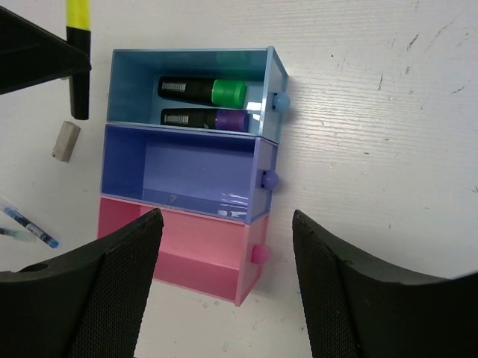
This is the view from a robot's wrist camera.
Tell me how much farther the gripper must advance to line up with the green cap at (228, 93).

18.5 cm.

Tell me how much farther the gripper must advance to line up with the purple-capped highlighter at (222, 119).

16.6 cm.

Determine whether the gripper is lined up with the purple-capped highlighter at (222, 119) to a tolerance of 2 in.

No.

